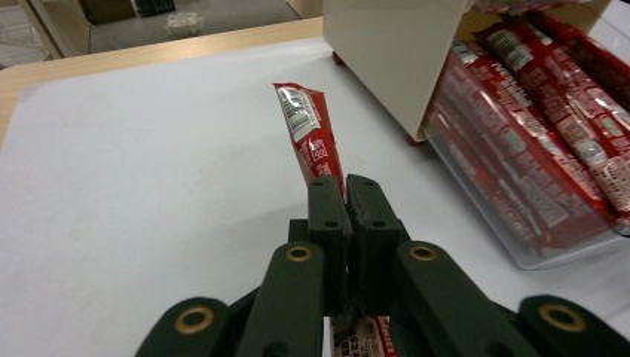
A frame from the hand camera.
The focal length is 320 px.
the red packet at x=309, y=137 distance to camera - 5.6 inches
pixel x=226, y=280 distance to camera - 6.7 inches
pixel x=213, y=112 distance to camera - 10.2 inches
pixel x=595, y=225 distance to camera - 5.2 inches
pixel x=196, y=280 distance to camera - 6.6 inches
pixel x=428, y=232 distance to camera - 7.6 inches
